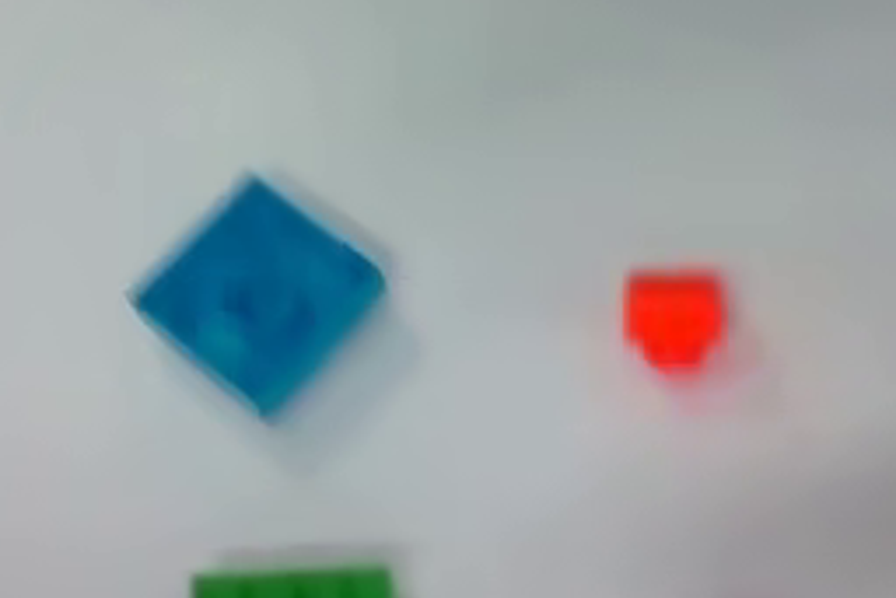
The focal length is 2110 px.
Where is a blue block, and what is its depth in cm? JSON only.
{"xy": [260, 292], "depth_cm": 35.8}
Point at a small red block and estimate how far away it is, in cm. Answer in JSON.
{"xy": [673, 309], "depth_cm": 33.9}
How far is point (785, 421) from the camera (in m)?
0.339
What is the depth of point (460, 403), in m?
0.350
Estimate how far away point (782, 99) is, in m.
0.369
